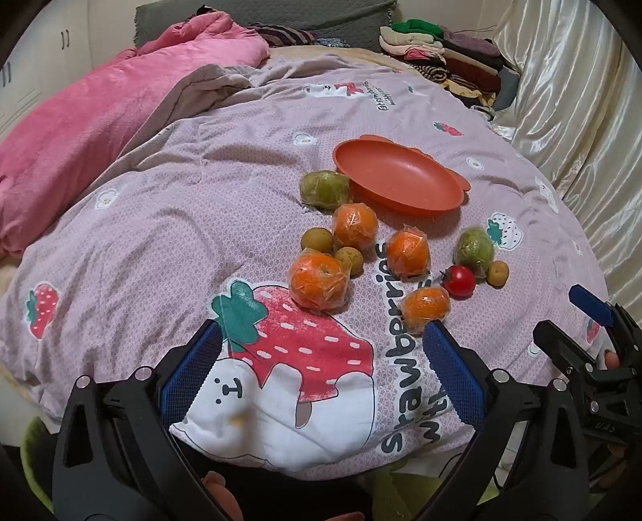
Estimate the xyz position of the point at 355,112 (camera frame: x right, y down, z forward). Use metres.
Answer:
(0.061, -0.251, 0.378)

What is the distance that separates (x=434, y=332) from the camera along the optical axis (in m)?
0.10

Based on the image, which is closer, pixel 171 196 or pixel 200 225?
pixel 200 225

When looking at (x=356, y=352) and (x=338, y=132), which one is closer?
(x=356, y=352)

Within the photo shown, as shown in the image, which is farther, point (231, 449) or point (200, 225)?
point (200, 225)

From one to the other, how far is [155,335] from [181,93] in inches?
13.78

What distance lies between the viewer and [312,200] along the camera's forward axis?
0.22 m

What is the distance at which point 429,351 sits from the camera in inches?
3.99

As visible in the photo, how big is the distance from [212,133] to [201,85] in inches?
5.27

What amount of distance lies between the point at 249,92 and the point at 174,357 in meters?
0.48

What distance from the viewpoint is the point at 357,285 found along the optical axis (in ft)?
0.63

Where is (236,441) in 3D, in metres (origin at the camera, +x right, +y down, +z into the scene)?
(-0.054, 0.119, 0.118)

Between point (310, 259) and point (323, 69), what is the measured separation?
0.70 metres

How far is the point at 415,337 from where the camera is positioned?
17.0 cm

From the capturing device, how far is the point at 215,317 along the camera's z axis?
0.511 feet

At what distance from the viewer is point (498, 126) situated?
1.07 metres

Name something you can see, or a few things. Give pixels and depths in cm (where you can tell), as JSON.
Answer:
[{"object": "pink blanket", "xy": [80, 132]}, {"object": "quilt", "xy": [161, 225], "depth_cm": 18.5}, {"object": "largest orange", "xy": [319, 283], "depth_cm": 16.4}]

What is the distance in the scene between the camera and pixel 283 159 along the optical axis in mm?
263
